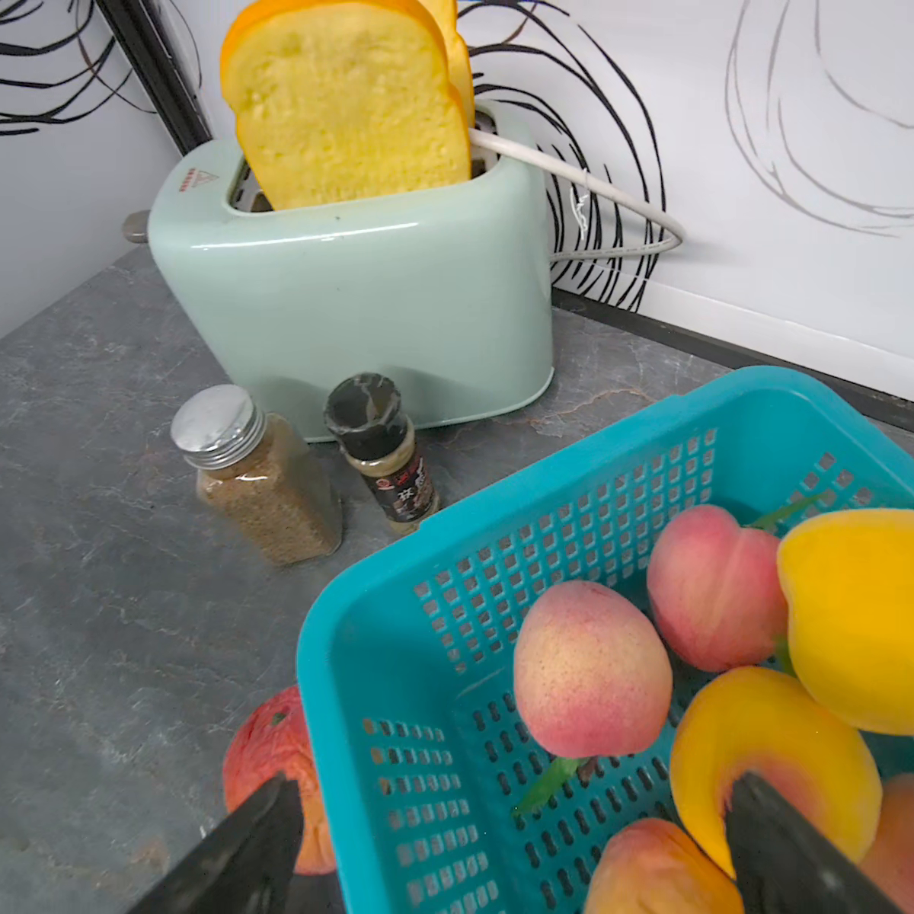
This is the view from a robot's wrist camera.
Prompt: Suppose you trimmed away the right half of the picture. Would most of the yellow-orange peach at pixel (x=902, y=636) remain?
Response: No

Prompt: If the image were flipped vertically, which would be further left, the yellow-orange peach or the green leaf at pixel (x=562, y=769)?
Response: The green leaf

